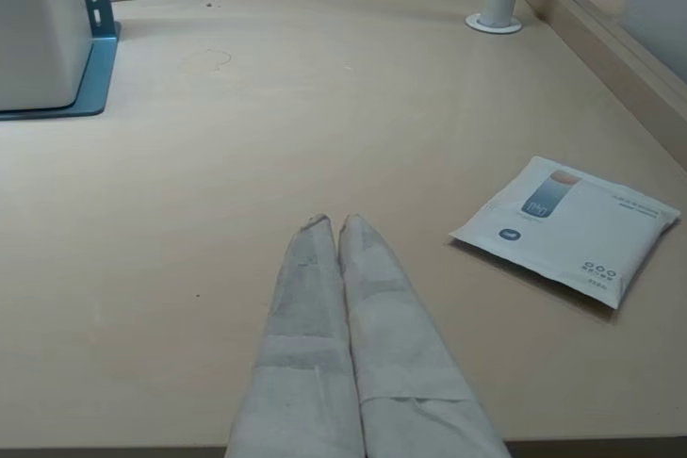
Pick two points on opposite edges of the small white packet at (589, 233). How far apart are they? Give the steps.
Real size ≈ 9.7 cm
Edge pixels: (497, 193), (647, 259)
Size in pixels = √((647 − 497)² + (259 − 193)²) = 164 px
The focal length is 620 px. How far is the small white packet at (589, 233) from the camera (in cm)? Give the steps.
Distance from the camera = focal length × real size ÷ size in pixels = 620 × 9.7 ÷ 164 = 36.7 cm
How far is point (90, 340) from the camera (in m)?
0.318
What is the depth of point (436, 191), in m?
0.416
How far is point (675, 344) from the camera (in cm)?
31.9
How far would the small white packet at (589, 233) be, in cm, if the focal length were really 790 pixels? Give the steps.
Distance from the camera = focal length × real size ÷ size in pixels = 790 × 9.7 ÷ 164 = 46.7 cm
